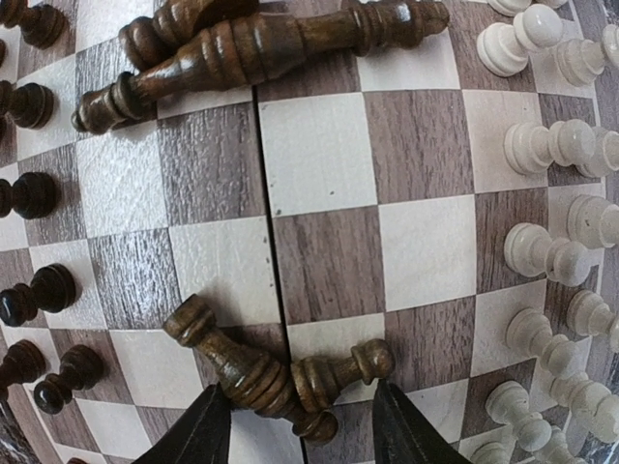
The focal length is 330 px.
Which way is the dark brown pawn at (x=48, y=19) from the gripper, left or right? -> Left
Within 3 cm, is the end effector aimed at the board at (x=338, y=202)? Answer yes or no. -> No
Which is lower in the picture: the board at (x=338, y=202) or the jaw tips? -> The jaw tips
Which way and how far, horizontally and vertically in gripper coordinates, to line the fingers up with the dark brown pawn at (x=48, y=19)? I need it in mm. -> Left: 83 mm, up: 120 mm
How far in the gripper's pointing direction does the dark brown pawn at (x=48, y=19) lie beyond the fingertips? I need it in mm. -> Approximately 32 mm
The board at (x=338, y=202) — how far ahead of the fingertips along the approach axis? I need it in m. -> Approximately 0.019 m
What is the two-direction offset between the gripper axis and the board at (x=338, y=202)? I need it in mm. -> Right: 10 mm, up: 57 mm
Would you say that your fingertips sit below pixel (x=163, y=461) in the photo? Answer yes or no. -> No
